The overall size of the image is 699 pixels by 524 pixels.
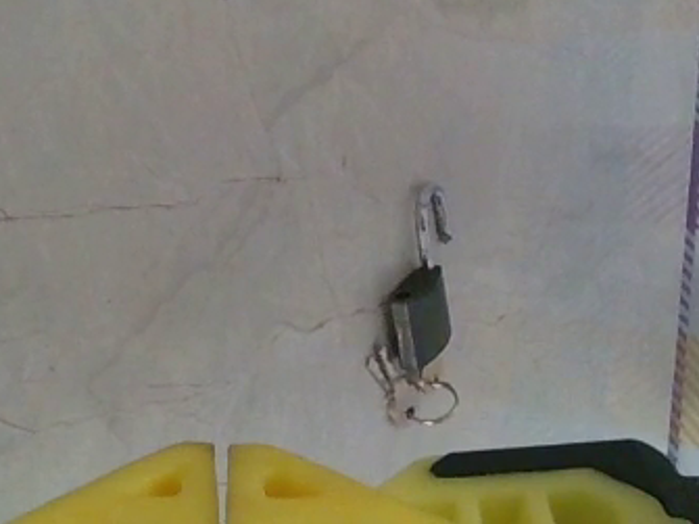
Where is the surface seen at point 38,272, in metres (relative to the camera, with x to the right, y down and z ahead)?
(-0.072, 0.003, 0.183)

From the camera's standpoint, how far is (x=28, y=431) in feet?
0.609

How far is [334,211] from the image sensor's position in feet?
0.915

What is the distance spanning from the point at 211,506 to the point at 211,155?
16.1 cm

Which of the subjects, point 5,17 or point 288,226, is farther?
point 288,226

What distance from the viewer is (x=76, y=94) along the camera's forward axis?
18.6cm

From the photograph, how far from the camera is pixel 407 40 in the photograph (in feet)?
1.012

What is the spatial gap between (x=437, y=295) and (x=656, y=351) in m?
0.345

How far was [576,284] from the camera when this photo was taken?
47.2cm

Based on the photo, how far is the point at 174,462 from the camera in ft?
0.279

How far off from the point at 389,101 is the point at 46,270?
0.156m

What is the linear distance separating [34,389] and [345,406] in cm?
13.1

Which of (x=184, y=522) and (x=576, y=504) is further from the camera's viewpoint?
(x=576, y=504)

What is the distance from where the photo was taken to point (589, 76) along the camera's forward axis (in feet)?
1.537

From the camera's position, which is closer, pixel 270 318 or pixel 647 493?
pixel 647 493

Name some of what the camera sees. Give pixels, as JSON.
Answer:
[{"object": "key ring", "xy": [420, 397]}]

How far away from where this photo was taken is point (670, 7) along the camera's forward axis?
590 millimetres

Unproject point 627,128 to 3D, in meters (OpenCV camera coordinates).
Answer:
(0.167, -0.083, 0.526)
